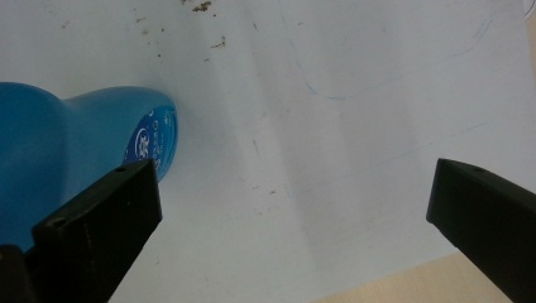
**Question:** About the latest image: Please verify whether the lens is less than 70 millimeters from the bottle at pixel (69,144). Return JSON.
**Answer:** {"estimate": false}

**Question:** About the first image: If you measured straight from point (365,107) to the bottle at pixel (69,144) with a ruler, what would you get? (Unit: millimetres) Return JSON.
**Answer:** {"estimate_mm": 229}

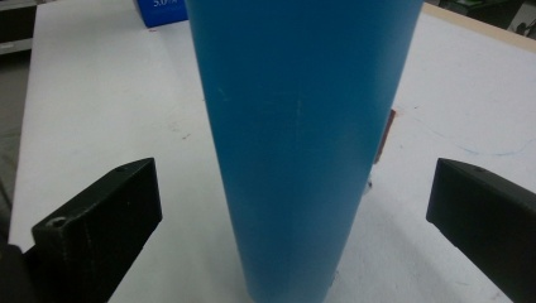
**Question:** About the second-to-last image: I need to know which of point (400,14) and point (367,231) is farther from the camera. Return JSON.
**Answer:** {"estimate": "point (367,231)"}

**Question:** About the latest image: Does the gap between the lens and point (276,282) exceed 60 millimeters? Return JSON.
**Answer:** {"estimate": true}

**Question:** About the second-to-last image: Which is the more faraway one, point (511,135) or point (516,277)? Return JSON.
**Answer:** {"estimate": "point (511,135)"}

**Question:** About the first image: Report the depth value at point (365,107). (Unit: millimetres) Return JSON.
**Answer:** {"estimate_mm": 256}

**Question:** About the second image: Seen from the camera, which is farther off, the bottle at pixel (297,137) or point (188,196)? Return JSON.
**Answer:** {"estimate": "point (188,196)"}

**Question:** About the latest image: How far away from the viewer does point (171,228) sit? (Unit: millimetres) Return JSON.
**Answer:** {"estimate_mm": 167}

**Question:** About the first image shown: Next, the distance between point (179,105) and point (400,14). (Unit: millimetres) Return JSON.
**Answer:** {"estimate_mm": 213}

